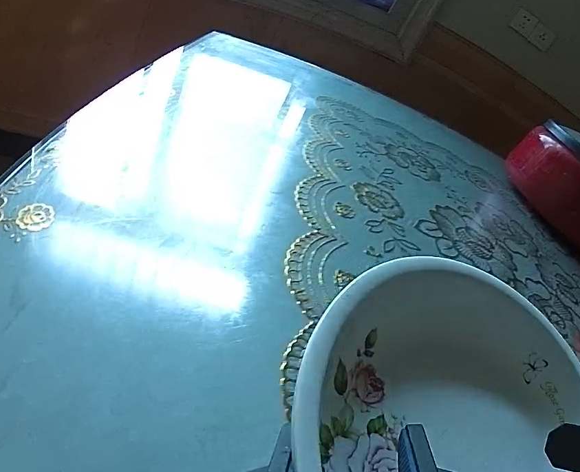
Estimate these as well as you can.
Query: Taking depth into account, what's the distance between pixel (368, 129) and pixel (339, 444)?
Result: Approximately 517 mm
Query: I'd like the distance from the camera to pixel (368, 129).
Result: Approximately 578 mm
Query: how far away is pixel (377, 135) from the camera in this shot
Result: Approximately 572 mm
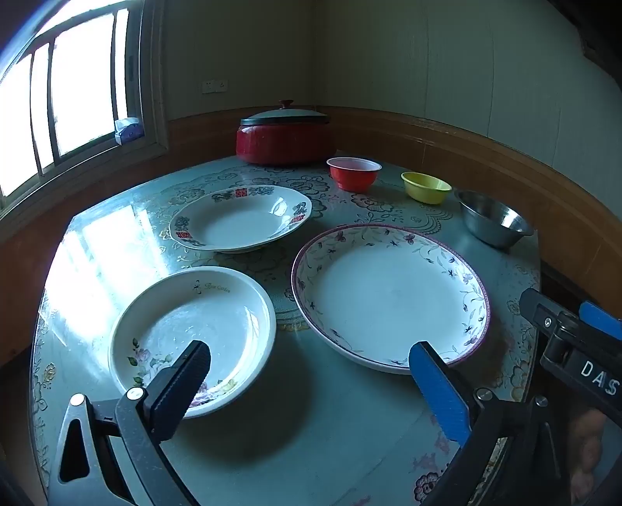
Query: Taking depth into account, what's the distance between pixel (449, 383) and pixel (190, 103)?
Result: Approximately 1528 mm
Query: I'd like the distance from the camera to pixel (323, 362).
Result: Approximately 187 mm
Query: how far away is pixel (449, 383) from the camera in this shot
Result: Approximately 68 mm
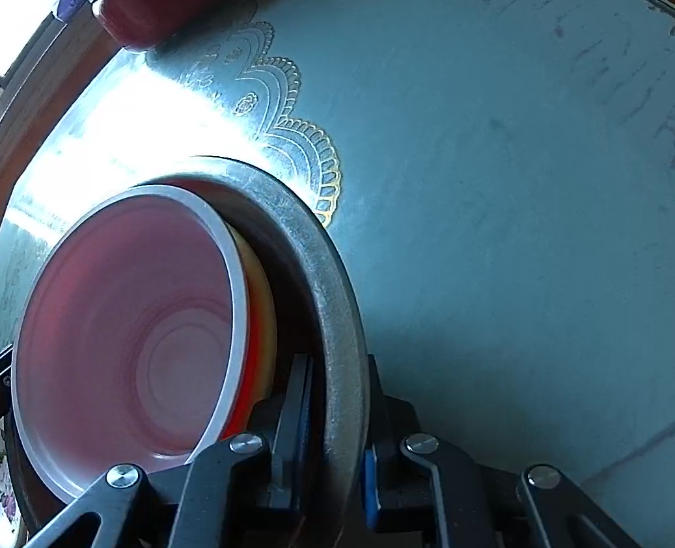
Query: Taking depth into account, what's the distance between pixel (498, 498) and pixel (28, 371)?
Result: Approximately 172 mm
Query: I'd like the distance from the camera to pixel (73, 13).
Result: Approximately 920 mm
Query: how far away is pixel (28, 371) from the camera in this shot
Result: Approximately 127 mm
